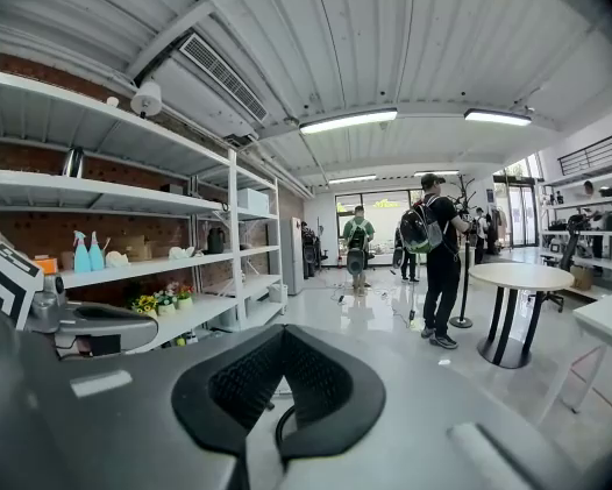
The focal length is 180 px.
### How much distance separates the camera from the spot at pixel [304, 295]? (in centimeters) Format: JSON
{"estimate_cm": 324}

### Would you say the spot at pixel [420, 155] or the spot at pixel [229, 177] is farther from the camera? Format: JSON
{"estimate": "spot at pixel [420, 155]"}

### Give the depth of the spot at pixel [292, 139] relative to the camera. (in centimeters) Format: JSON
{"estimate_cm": 286}

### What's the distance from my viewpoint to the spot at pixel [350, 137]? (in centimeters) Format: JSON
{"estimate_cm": 289}

